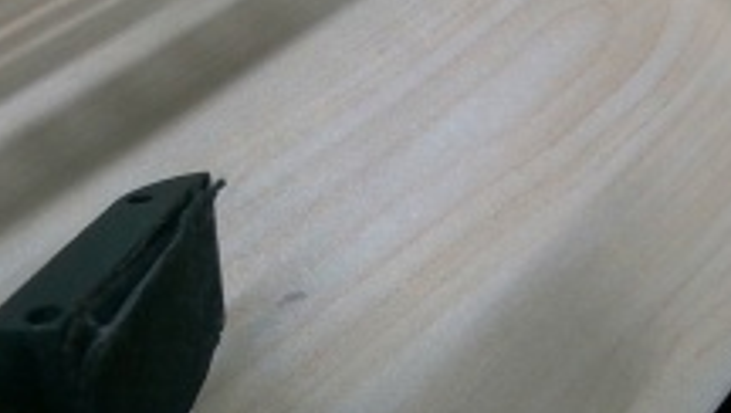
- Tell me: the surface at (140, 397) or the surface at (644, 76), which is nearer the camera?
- Closer: the surface at (140, 397)
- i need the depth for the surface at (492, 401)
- I'd say 11.4 cm.
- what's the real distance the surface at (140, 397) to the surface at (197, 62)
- Around 7.6 cm, point to point.
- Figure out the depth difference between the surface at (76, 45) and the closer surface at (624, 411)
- It's 2.1 cm deeper.
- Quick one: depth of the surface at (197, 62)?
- Roughly 13.5 cm.
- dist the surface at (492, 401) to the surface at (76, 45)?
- About 9.5 cm.
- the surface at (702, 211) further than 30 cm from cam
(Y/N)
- N
